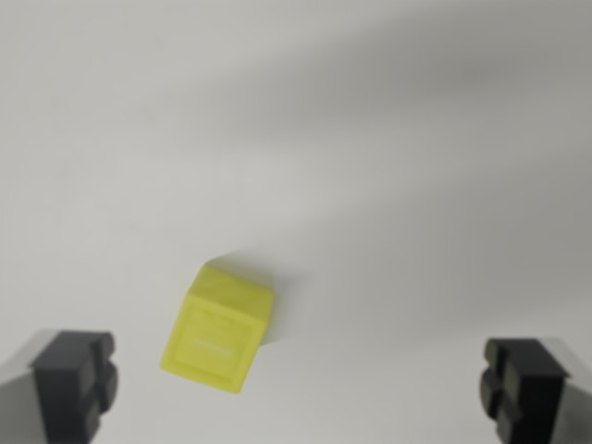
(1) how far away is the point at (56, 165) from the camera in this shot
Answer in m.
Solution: 0.322 metres
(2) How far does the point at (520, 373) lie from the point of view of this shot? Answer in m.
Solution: 0.091 metres
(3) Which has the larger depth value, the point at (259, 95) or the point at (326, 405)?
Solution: The point at (326, 405)
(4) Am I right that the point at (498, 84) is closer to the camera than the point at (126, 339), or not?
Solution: Yep
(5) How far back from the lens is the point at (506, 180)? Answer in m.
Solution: 0.320 metres
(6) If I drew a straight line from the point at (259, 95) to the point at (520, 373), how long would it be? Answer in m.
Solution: 0.255 metres
